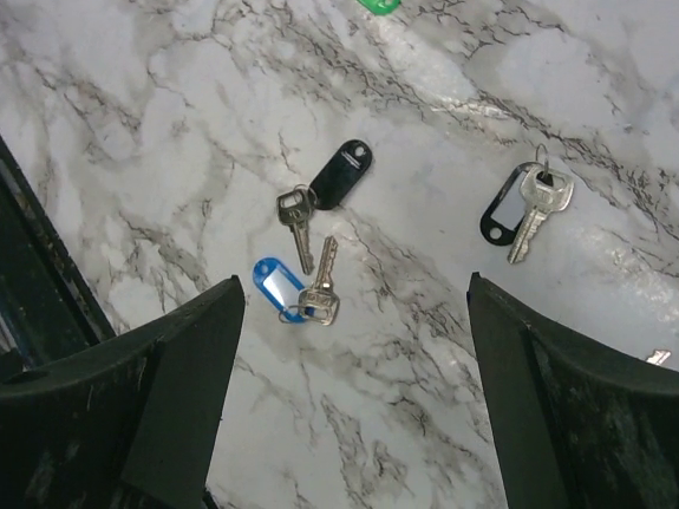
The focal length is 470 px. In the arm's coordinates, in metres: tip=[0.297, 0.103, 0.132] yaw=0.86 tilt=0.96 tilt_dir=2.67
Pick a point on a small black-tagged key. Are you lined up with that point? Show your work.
Small black-tagged key: pixel (351, 161)
Going straight down, the gripper lands at: (432, 272)
Error right in the picture ≈ -0.047 m
Error up in the picture ≈ 0.067 m
Picture right, in the arm's axes = (cos(yaw), sin(yaw)) = (cos(0.86), sin(0.86)) = (0.652, 0.758)
Picture up, in the arm's axes = (-sin(yaw), cos(yaw)) = (-0.758, 0.652)
Move = error right * picture right + error up * picture up = -0.047 * (0.652, 0.758) + 0.067 * (-0.758, 0.652) = (-0.081, 0.008) m
New position = tip + move = (0.297, 0.103) + (-0.081, 0.008) = (0.216, 0.111) m
Distance to move = sqrt((-0.081)^2 + 0.008^2) = 0.081 m
Lined up (within 0.02 m)? 0.081 >= 0.02, so no
